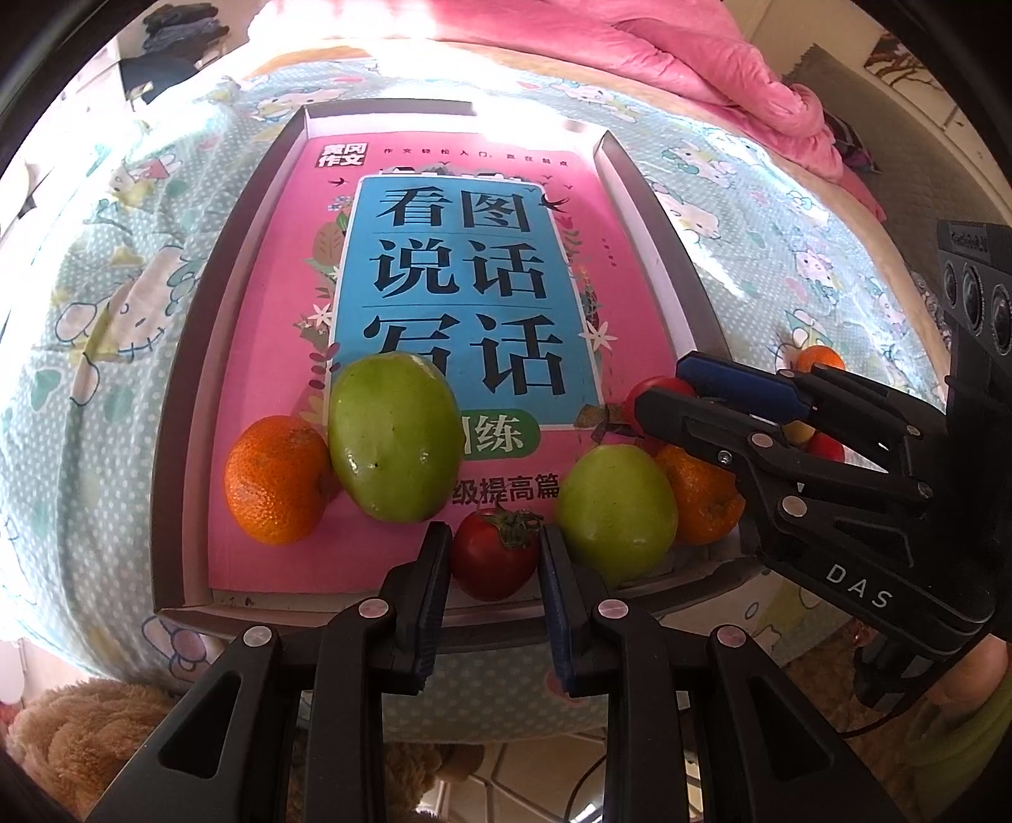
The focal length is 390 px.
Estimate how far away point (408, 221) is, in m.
0.175
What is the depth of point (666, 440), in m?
0.125
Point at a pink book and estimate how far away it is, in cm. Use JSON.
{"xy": [442, 188], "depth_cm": 19.0}
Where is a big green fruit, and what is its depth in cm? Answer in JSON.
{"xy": [391, 436], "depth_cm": 10.2}
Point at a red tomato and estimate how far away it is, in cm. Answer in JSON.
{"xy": [493, 554], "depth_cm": 10.4}
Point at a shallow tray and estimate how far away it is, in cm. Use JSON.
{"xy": [182, 404], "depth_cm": 10.3}
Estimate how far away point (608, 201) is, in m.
0.215
